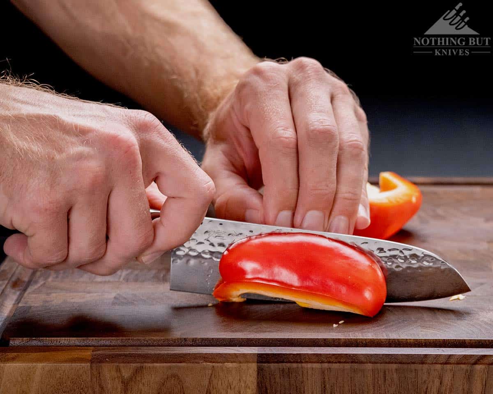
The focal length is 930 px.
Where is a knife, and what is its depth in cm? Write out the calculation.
Position in the image: (394, 256)
Opposite edges: (172, 251), (463, 278)
Apparent span = sqrt((463 - 172)^2 + (278 - 251)^2) = 292 px
Physical span ≈ 16.9 cm
Distance from the camera = focal length * physical span / apparent span = 930 * 16.9 / 292 = 53.8 cm
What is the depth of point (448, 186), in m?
0.765
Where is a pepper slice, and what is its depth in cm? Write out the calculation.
Position in the image: (302, 272)
Opposite edges: (220, 262), (385, 284)
Apparent span = sqrt((385 - 220)^2 + (284 - 262)^2) = 166 px
Physical span ≈ 9.4 cm
Distance from the camera = focal length * physical span / apparent span = 930 * 9.4 / 166 = 52.7 cm
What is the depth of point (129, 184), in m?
0.481
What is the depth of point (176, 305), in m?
0.536
